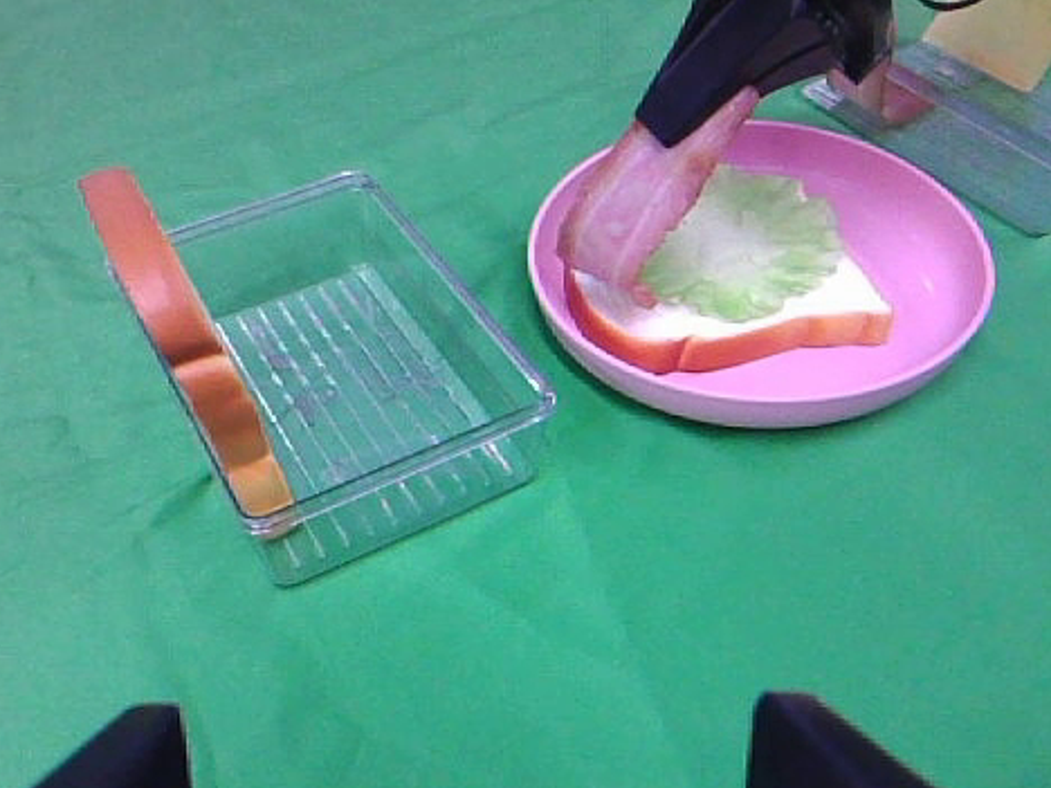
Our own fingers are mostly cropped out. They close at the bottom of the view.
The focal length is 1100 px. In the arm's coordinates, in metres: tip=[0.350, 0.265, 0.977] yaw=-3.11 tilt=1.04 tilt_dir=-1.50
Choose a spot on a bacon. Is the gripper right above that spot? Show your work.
Bacon: at (643, 185)
Going straight down, the gripper lands: below the image
Error right in the image ≈ 0.068 m
Error up in the image ≈ 0.334 m
Image right, in the arm's axes = (cos(yaw), sin(yaw)) = (cos(-3.11), sin(-3.11)) = (-1.000, -0.032)
Image up, in the arm's axes = (-sin(yaw), cos(yaw)) = (0.032, -1.000)
Move = error right × image right + error up × image up = 0.068 × (-1.000, -0.032) + 0.334 × (0.032, -1.000) = (-0.057, -0.336) m
Target = tip + move = (0.350, 0.265) + (-0.057, -0.336) = (0.293, -0.071) m
Length of the move = √((-0.057)² + (-0.336)²) = 0.341 m
Lined up (within 0.02 m)? 0.341 ≥ 0.02, so no
